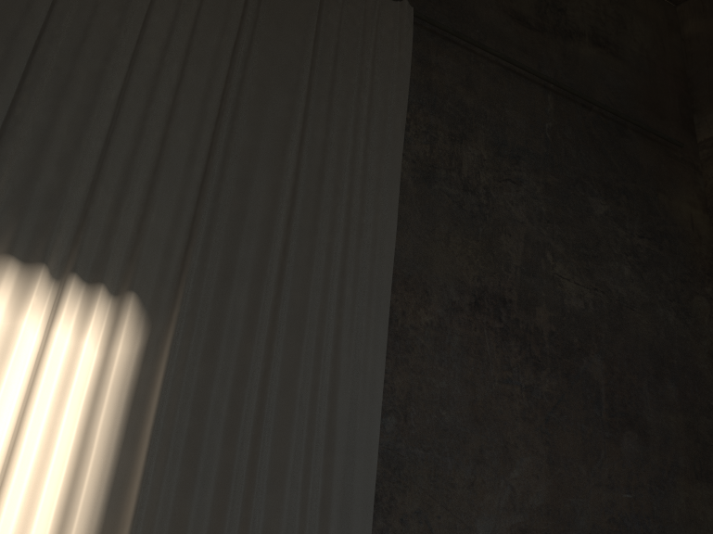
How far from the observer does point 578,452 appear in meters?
6.73

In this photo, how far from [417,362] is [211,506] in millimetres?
2204

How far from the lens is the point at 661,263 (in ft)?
28.2

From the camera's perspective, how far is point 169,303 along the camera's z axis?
18.3 ft

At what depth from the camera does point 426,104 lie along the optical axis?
26.9 ft

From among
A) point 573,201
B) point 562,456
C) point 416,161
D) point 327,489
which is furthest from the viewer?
point 573,201

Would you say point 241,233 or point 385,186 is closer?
point 241,233

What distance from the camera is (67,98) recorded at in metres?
6.07

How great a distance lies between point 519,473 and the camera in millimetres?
6346

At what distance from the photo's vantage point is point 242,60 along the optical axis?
7150 mm

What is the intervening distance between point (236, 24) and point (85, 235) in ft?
8.87

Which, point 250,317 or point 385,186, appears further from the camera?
point 385,186

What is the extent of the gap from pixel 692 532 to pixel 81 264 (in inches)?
214

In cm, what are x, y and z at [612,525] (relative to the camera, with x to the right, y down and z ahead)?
(210, 210, 649)

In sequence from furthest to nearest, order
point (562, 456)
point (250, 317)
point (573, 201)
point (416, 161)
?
point (573, 201), point (416, 161), point (562, 456), point (250, 317)

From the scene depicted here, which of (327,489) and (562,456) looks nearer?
(327,489)

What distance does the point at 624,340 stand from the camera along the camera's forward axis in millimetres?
7723

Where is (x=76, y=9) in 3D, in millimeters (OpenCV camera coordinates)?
(-2169, -1967, 6615)

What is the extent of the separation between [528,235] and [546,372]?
4.74 feet

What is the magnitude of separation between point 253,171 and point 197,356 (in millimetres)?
1716

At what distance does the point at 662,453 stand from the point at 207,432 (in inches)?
168

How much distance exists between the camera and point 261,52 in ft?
23.9

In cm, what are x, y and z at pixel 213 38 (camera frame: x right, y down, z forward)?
(-119, -187, 709)
